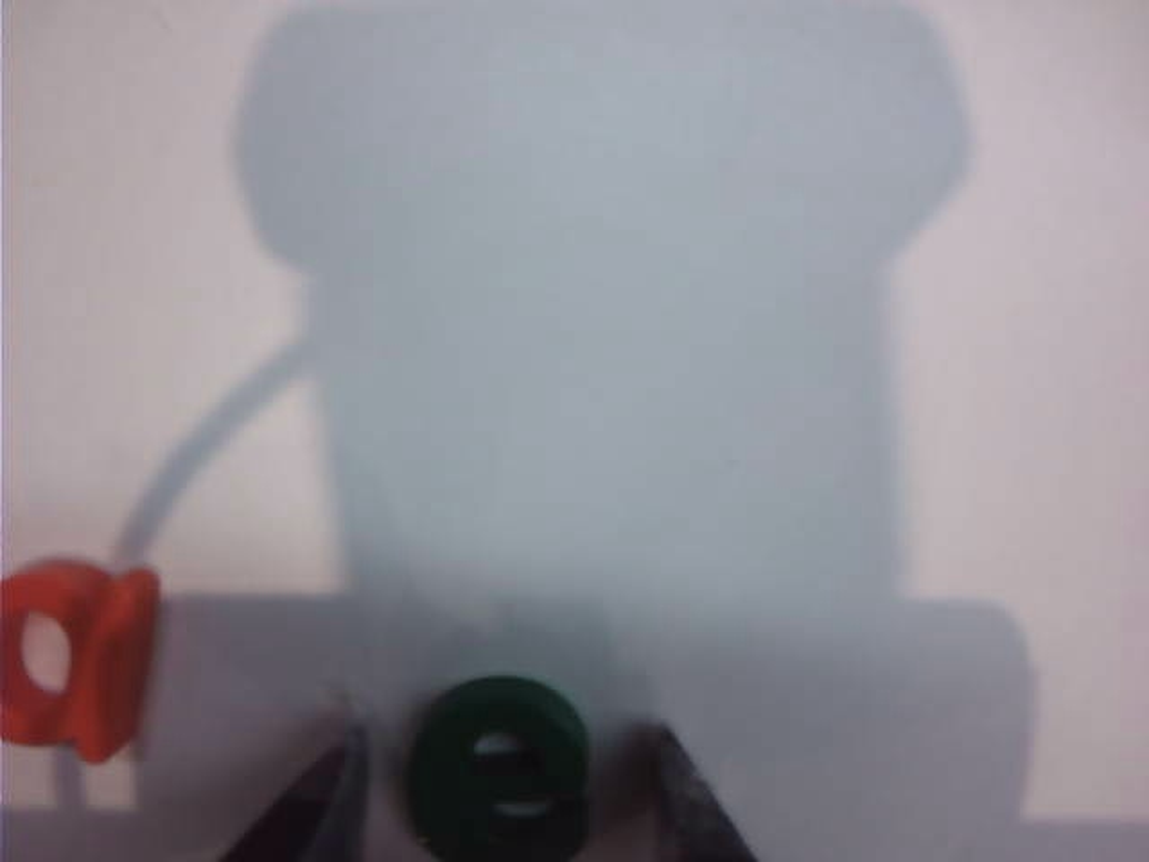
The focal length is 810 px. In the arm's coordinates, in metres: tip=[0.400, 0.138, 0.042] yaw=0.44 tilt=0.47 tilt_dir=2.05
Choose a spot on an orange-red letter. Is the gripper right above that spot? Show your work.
Orange-red letter: at (72, 656)
Spot straight below the gripper: (509, 743)
Offset right in the picture: about -0.051 m
Offset up in the picture: about 0.010 m
Picture right, in the arm's axes = (cos(yaw), sin(yaw)) = (cos(0.44), sin(0.44)) = (0.905, 0.426)
Picture up, in the arm's axes = (-sin(yaw), cos(yaw)) = (-0.426, 0.905)
Move = offset right * picture right + offset up * picture up = -0.051 * (0.905, 0.426) + 0.010 * (-0.426, 0.905) = (-0.050, -0.013) m
New position = tip + move = (0.400, 0.138) + (-0.050, -0.013) = (0.350, 0.125) m
Distance to move = sqrt((-0.050)^2 + (-0.013)^2) = 0.052 m
Lined up (within 0.02 m)? 0.052 >= 0.02, so no
